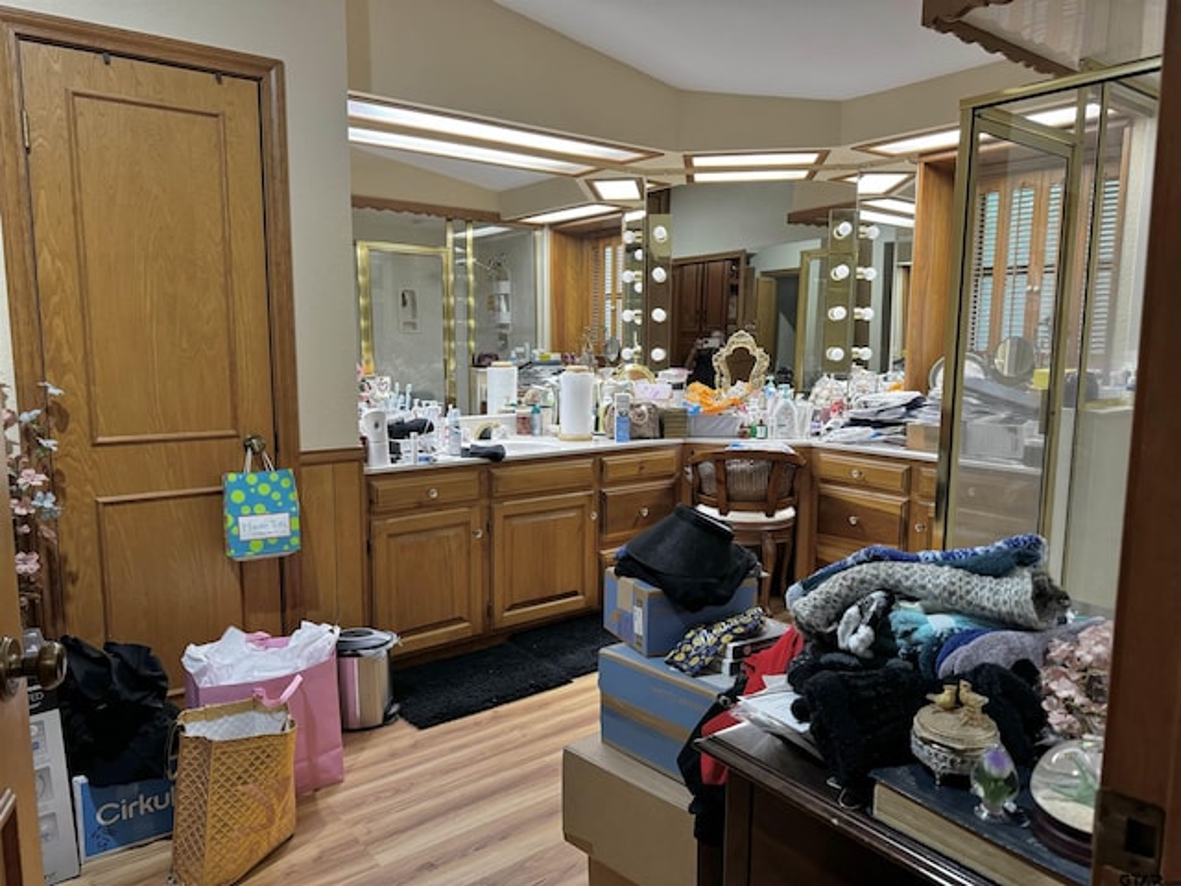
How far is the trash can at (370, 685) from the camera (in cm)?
275.6
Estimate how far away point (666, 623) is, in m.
1.66
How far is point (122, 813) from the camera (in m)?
2.11
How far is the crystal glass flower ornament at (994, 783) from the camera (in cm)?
85.9
